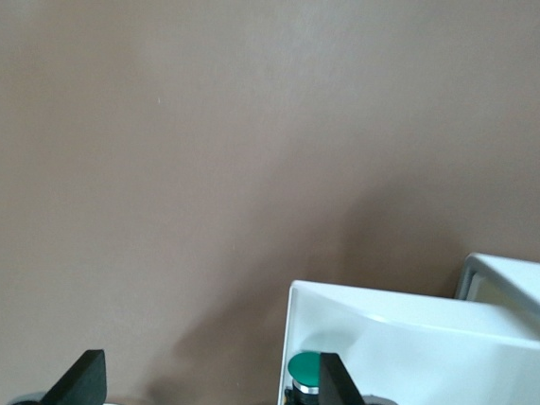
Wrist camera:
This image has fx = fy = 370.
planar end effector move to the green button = 6.2 centimetres right, then 6.2 centimetres down
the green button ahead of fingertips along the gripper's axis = 11.4 centimetres
